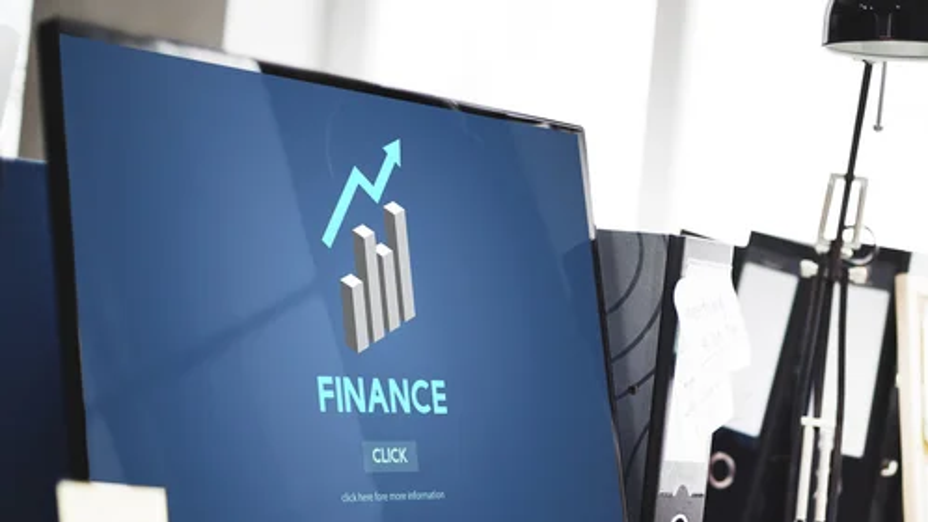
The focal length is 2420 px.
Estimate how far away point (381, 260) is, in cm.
165.1
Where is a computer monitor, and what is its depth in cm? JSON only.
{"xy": [325, 334], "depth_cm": 160.6}
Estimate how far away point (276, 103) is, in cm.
160.5
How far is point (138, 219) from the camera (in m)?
1.497
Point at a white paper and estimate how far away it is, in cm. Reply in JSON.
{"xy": [703, 360], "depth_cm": 196.1}
